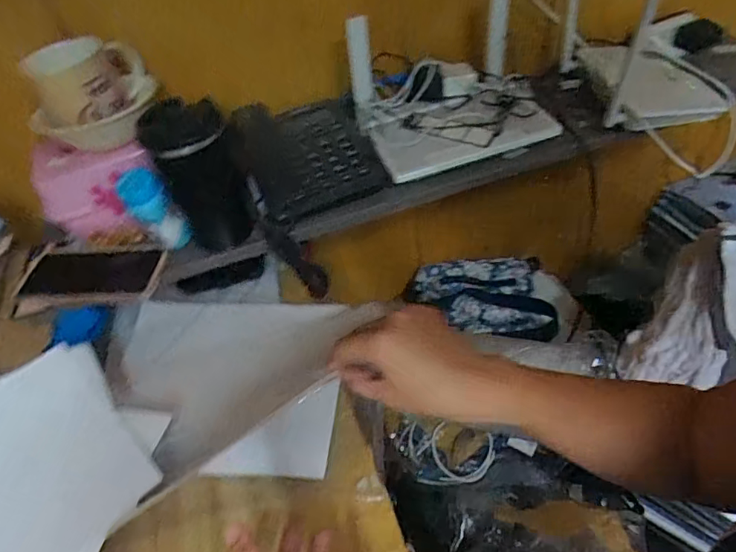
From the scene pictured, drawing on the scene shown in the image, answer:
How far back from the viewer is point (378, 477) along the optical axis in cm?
44.3

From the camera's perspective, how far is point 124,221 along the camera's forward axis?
583 millimetres

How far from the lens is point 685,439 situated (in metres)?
0.333

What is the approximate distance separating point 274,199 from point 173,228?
0.117 meters

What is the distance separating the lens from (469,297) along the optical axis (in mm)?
959

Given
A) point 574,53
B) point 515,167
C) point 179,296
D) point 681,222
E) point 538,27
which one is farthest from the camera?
point 681,222

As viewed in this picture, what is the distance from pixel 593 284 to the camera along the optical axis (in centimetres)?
126.2

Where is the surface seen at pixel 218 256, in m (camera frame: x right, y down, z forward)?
(-0.175, -0.023, 0.600)

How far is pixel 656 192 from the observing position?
1.103 metres

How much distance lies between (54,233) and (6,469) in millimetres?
287

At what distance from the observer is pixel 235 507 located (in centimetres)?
44.9

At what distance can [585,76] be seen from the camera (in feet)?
2.440

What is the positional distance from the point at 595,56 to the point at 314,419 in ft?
2.149

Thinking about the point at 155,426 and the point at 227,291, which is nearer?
the point at 155,426

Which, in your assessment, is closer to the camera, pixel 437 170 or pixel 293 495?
pixel 293 495

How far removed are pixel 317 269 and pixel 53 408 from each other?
0.307 meters

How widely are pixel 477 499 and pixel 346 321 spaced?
1.262 feet

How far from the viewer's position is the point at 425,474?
0.773 meters

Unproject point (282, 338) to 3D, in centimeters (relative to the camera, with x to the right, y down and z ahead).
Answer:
(-9.4, 7.0, 56.5)

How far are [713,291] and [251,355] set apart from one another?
0.641 metres

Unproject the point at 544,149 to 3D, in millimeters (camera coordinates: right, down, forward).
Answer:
(230, -164, 663)

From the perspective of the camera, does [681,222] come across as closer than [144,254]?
No

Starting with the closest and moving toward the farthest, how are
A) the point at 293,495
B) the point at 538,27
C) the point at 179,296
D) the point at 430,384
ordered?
the point at 430,384 → the point at 293,495 → the point at 179,296 → the point at 538,27
